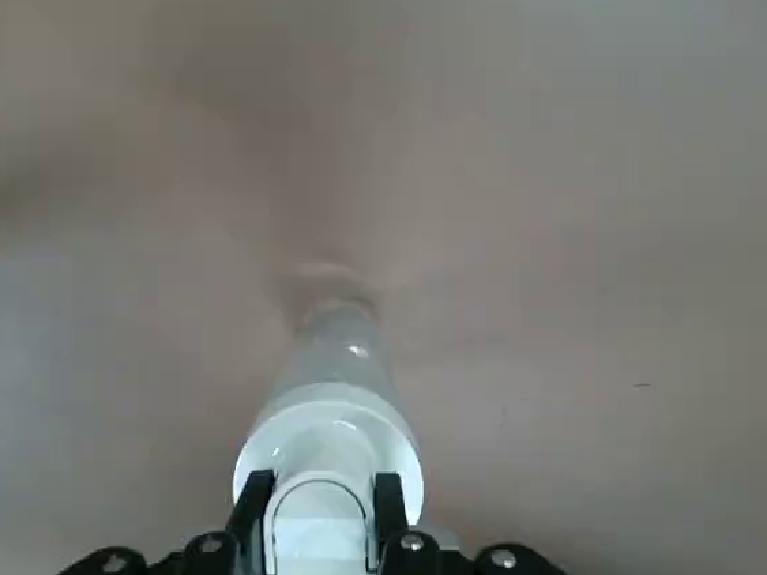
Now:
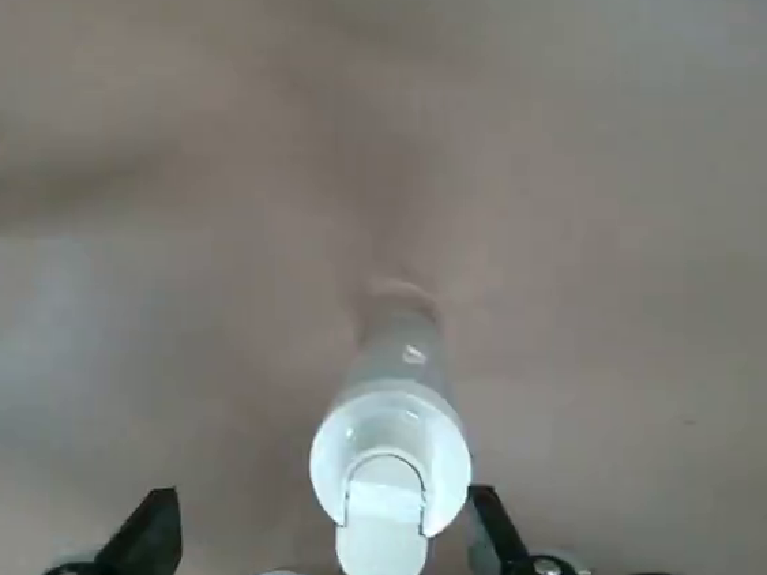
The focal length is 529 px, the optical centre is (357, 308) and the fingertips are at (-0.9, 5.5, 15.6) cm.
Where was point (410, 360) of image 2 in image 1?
[343, 358]
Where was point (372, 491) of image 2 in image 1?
[304, 528]
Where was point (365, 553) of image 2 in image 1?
out of view
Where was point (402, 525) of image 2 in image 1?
[343, 563]
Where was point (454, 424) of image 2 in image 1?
[397, 428]
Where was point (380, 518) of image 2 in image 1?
[316, 559]
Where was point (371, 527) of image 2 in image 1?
[306, 573]
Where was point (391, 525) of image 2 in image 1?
[330, 565]
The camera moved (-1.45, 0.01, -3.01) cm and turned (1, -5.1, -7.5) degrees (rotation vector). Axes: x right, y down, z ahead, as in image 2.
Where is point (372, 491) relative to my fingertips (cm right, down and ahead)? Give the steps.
Match in image 1: (304, 528)
Lens distortion: small
With the camera's turn undone = (304, 528) rotated by (-1, 5.1, 7.5) degrees = (322, 531)
Parallax in x = 322 - 372 = -50 px
Pixels from centre = 322 - 357 = -35 px
Depth = (focal length × move right - pixels from centre × move ahead) / parallax = (529 × (-1.45) - (-35) × (-3.01)) / (-50) = (-767.05 - 105.35) / (-50) = -872.4 / (-50) = 17.4 cm
Right of the camera = (x - centre x) × depth / focal length = (372 - 357) × 17.4 / 529 = 0.5 cm
Down from the camera = (y - centre y) × depth / focal length = (491 - 308) × 17.4 / 529 = 6.0 cm
From the fingertips = (right, down, depth) - fingertips = (0.5, 6.0, 17.4) - (-0.9, 5.5, 15.6) = (1.4, 0.5, 1.8) cm
Between the fingers? no
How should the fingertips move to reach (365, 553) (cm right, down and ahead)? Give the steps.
Match in image 1: out of view, so can't triangulate
Depth ≈ 16.5 cm
Right of the camera = (x - centre x) × depth / focal length = (365 - 357) × 16.5 / 529 = 0.2 cm
Down from the camera = (y - centre y) × depth / focal length = (553 - 308) × 16.5 / 529 = 7.6 cm
From the fingertips = (right, down, depth) - fingertips = (0.2, 7.6, 16.5) - (-0.9, 5.5, 15.6) = (1.1, 2.1, 0.9) cm
Between the fingers? no
